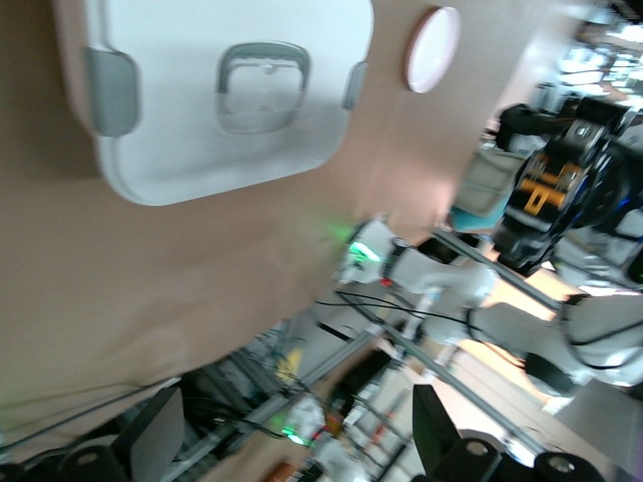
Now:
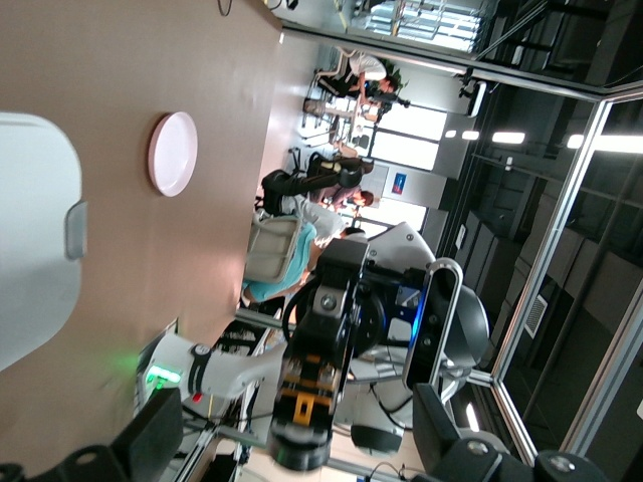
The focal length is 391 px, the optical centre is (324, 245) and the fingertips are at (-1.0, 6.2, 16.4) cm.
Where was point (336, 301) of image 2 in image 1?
[591, 133]
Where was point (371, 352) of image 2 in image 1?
[589, 238]
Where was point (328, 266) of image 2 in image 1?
[591, 106]
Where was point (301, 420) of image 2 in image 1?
[531, 210]
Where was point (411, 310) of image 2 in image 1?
out of view
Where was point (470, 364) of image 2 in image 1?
out of view
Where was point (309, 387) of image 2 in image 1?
[549, 182]
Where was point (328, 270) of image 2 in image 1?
[590, 109]
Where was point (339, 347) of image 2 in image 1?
[582, 166]
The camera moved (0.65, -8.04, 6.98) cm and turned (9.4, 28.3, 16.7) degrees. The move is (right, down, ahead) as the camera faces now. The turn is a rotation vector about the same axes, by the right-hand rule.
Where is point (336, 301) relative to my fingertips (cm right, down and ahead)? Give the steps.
Same point in image 1: (591, 133)
Lens distortion: small
With the camera's turn undone = (591, 133) rotated by (-9.4, -28.3, -16.7) degrees = (337, 179)
Parallax in y = 179 − 301 = -122 px
Pixels from centre = 179 − 245 = -66 px
Depth = (focal length × move down − pixels from centre × move ahead) ÷ parallax = (391 × (-8.04) − (-66) × 6.98) ÷ (-122) = (-3143.64 − (-460.68)) ÷ (-122) = -2682.96 ÷ (-122) = 22.0 cm
Right of the camera = (x − centre x) × depth ÷ focal length = (336 − 324) × 22.0 ÷ 391 = 0.7 cm
Down from the camera = (y − centre y) × depth ÷ focal length = (301 − 245) × 22.0 ÷ 391 = 3.2 cm
From the fingertips = (right, down, depth) − fingertips = (0.7, 3.2, 22.0) − (-1.0, 6.2, 16.4) = (1.7, -3.0, 5.6) cm
Between the fingers? no
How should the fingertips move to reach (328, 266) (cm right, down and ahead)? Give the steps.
Same point in image 1: (591, 106)
Lens distortion: small
With the camera's turn undone = (591, 106) rotated by (-9.4, -28.3, -16.7) degrees = (330, 159)
Parallax in y = 159 − 266 = -107 px
Pixels from centre = 159 − 245 = -86 px
Depth = (focal length × move down − pixels from centre × move ahead) ÷ parallax = (391 × (-8.04) − (-86) × 6.98) ÷ (-107) = (-3143.64 − (-600.28)) ÷ (-107) = -2543.36 ÷ (-107) = 23.8 cm
Right of the camera = (x − centre x) × depth ÷ focal length = (328 − 324) × 23.8 ÷ 391 = 0.2 cm
Down from the camera = (y − centre y) × depth ÷ focal length = (266 − 245) × 23.8 ÷ 391 = 1.3 cm
From the fingertips = (right, down, depth) − fingertips = (0.2, 1.3, 23.8) − (-1.0, 6.2, 16.4) = (1.2, -4.9, 7.4) cm
Between the fingers? no
